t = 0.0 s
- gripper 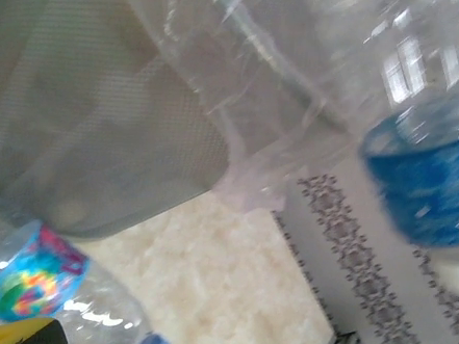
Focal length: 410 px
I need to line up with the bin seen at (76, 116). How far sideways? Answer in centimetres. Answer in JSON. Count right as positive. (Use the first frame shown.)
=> {"right_cm": -12.5}
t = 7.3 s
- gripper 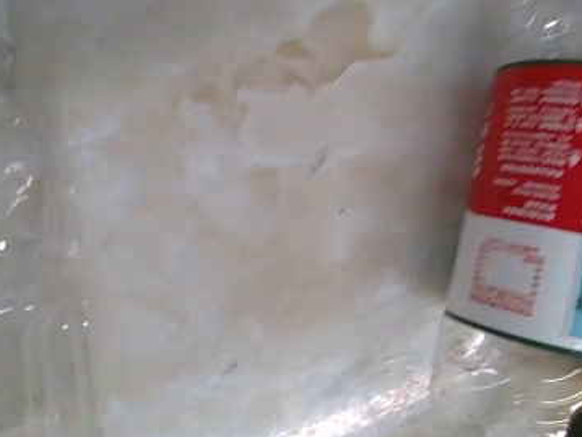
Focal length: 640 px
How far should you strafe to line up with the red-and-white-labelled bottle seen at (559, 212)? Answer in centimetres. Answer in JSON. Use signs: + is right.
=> {"right_cm": 9.8}
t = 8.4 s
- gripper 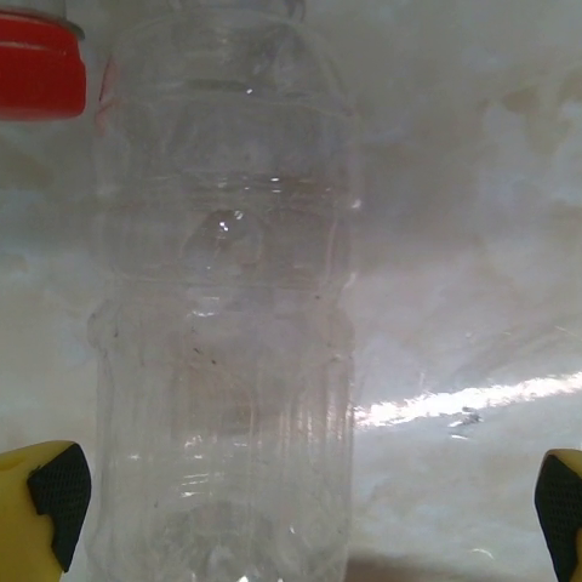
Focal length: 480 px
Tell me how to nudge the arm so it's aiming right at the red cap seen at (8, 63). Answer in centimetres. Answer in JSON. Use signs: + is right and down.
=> {"right_cm": -6.3, "down_cm": -7.2}
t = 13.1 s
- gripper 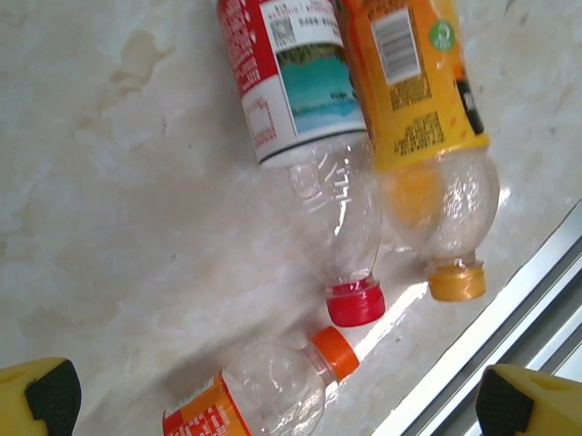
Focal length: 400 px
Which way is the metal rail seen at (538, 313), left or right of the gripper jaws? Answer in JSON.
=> {"answer": "right"}
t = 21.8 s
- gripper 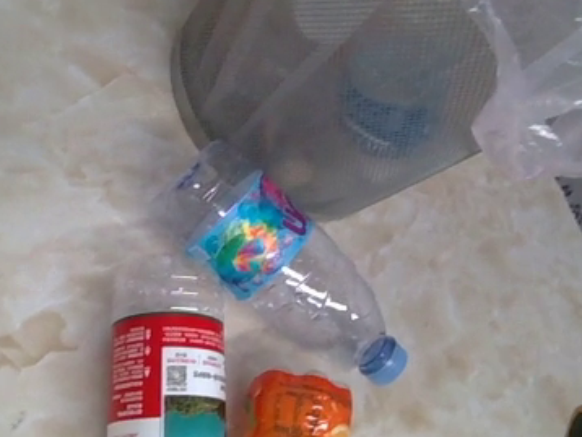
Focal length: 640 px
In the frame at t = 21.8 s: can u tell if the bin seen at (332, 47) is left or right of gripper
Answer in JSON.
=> {"answer": "right"}
